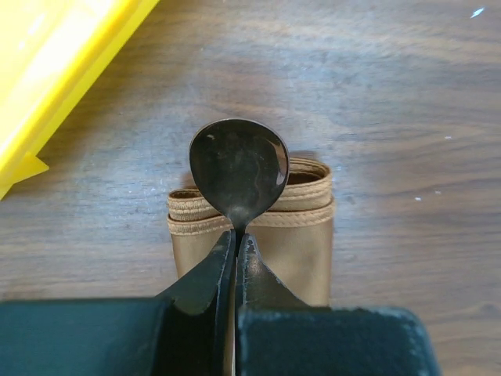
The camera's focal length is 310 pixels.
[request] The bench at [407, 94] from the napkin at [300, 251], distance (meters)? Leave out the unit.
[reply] 0.100
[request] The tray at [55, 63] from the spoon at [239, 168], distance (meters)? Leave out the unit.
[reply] 0.068
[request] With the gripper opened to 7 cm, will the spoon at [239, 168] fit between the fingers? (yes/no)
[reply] Yes.
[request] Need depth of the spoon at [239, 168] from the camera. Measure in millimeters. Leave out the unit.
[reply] 119
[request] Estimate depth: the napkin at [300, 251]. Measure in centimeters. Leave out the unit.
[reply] 16.2
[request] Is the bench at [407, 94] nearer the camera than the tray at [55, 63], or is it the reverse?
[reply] tray
